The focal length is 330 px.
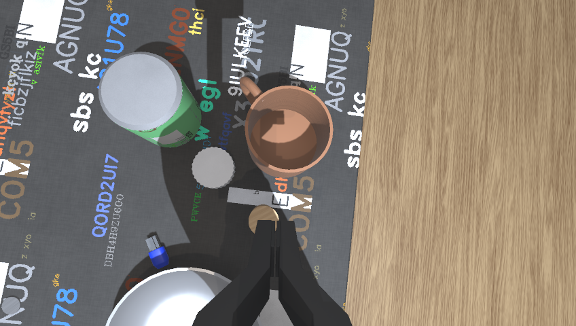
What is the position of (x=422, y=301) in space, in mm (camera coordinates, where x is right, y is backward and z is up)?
(440, -1085, -451)

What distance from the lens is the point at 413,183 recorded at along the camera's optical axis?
1.124 m

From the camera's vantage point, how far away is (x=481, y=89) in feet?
3.875

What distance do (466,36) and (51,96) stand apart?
1.280 metres

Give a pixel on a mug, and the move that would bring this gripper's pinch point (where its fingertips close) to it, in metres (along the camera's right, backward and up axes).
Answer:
[286, 128], offset (0.004, -0.256, 0.078)

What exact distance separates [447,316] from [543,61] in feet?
3.189

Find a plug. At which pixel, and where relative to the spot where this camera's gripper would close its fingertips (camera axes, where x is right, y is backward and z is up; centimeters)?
(157, 252), offset (-14.3, -22.0, -6.8)

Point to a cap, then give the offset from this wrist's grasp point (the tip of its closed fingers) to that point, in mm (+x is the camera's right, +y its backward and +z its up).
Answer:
(213,168), offset (-80, -225, 29)

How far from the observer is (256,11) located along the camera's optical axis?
17.03 inches

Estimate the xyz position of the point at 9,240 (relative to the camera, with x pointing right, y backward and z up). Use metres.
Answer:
(-0.317, -0.379, -0.088)

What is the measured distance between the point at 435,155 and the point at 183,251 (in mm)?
987

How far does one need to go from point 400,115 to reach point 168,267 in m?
0.965

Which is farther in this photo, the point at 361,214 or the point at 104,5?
the point at 361,214

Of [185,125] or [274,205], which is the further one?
[274,205]

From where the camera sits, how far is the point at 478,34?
47.38 inches

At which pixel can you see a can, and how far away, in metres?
[149, 99], 0.300 metres

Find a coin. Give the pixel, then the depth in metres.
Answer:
[11,305], 0.370 metres

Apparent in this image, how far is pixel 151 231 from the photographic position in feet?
1.289

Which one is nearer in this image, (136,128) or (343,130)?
(136,128)

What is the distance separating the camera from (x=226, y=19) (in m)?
0.428

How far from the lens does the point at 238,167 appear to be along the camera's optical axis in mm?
409

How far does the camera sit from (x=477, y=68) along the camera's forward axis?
46.80 inches

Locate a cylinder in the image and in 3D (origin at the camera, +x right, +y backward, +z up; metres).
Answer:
(261, 214), at (-0.026, -0.330, -0.052)
